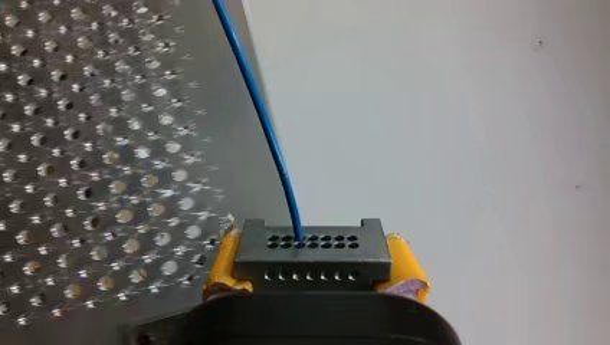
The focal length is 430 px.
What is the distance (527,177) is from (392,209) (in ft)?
0.416

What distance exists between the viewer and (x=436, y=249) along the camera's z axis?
13.95 inches

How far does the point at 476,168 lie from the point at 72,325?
1.047 ft

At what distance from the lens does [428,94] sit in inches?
13.88

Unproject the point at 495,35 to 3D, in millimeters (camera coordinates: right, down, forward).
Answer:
(160, -127, 368)

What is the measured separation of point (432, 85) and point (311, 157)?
11.7 cm

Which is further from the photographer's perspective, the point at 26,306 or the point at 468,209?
the point at 468,209

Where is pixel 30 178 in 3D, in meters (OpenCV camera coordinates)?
(-0.175, -0.004, 0.276)

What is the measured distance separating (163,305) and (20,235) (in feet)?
0.323

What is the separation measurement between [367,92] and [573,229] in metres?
0.223

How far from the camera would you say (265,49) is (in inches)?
12.75

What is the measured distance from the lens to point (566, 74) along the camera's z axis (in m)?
0.383

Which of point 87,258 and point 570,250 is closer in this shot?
point 87,258

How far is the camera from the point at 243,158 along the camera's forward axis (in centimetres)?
30.6

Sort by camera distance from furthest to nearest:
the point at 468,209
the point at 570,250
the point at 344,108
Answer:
the point at 570,250
the point at 468,209
the point at 344,108

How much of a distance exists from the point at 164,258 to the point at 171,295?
0.082 ft

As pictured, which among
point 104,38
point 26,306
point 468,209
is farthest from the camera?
point 468,209

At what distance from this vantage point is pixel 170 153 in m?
0.296

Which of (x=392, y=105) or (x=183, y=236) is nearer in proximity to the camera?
(x=183, y=236)

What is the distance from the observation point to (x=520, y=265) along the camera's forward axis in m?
0.371

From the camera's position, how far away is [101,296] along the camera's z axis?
27.9cm

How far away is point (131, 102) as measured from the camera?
29.4cm

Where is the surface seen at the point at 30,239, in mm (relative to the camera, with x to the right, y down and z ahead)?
(-174, 34, 274)
